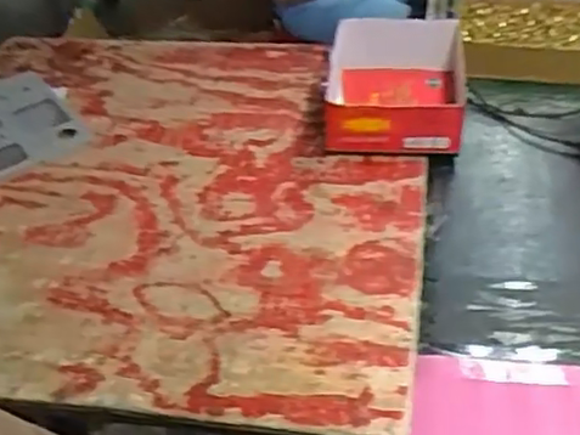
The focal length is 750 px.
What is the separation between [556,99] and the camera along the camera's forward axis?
1251 mm

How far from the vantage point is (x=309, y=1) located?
2.225m

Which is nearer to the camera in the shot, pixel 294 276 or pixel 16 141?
pixel 294 276

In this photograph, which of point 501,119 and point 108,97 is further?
point 108,97

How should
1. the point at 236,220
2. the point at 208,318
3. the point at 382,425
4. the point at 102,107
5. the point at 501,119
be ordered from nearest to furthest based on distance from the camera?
the point at 382,425 → the point at 208,318 → the point at 236,220 → the point at 501,119 → the point at 102,107

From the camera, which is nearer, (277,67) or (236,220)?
(236,220)

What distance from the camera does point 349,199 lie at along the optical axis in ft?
3.513

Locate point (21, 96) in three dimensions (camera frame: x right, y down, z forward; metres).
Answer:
(-0.475, -0.214, 1.363)

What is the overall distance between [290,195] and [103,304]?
0.305 meters

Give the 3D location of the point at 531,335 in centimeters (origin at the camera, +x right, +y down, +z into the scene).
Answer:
(28.1, 13.8, 86.2)

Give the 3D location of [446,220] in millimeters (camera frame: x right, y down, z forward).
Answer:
(216, 4, 1028)

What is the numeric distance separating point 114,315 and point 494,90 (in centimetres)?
76.1

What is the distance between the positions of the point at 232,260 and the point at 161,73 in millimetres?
583

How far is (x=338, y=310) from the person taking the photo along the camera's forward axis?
90.2 centimetres

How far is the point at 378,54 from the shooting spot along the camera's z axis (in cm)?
134.1

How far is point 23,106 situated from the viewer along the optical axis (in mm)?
1342

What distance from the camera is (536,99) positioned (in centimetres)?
125.6

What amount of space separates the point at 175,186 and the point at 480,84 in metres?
0.575

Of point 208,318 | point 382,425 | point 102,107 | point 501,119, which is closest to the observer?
point 382,425

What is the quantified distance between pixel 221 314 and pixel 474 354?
0.999 feet

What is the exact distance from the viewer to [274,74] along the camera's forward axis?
1404 millimetres

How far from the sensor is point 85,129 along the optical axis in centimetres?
128.0

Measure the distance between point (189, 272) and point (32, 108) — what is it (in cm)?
53.8
